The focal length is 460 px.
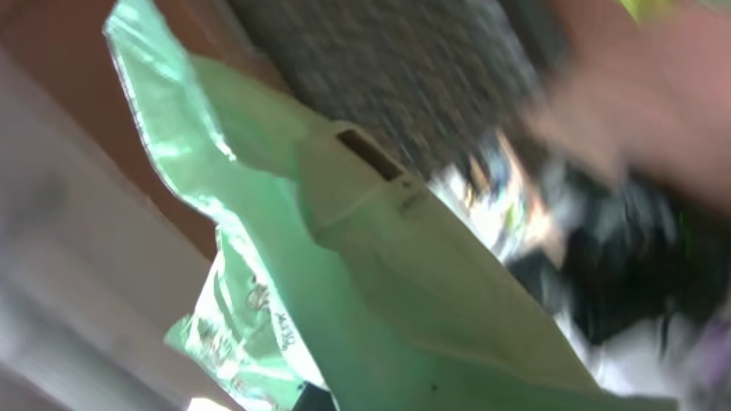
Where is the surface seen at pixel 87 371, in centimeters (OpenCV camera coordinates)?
(-115.2, 68.8, 190.2)

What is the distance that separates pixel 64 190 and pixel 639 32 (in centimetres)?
228.1

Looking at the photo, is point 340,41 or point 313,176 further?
point 340,41

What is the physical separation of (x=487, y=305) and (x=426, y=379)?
19 mm

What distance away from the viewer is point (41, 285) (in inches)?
75.71

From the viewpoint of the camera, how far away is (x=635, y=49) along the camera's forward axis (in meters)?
0.351

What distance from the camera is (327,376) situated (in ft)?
0.236

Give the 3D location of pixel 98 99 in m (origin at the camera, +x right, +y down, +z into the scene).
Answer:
(-0.519, -0.206, 0.892)

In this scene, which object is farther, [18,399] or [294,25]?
[18,399]

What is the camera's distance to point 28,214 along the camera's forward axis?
199.0 cm

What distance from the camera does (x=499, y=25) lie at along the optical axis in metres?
0.458

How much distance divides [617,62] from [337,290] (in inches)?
16.14

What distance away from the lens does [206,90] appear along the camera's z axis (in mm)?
91

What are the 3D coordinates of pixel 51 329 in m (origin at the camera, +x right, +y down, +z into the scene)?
(-1.290, 0.509, 1.886)

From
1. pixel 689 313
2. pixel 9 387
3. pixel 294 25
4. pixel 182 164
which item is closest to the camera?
pixel 182 164

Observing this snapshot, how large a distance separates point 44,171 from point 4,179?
0.510 ft

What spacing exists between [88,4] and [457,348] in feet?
3.227

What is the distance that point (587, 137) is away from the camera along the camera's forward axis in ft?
1.839

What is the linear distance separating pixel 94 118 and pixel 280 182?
0.984 metres

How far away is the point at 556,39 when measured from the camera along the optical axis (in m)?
0.461

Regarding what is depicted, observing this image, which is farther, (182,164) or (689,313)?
(689,313)

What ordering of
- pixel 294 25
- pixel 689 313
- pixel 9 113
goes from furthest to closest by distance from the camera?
1. pixel 9 113
2. pixel 294 25
3. pixel 689 313

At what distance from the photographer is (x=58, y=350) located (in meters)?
1.869
